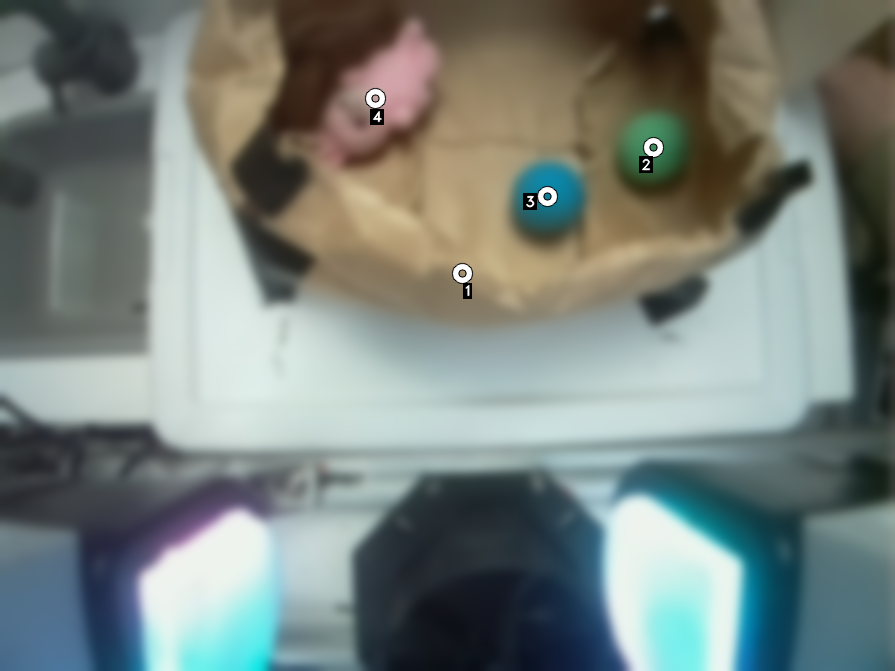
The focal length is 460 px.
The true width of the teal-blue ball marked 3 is 41 mm.
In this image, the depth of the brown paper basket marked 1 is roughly 158 mm.
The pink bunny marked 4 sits 259 mm from the camera.
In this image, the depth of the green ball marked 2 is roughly 256 mm.
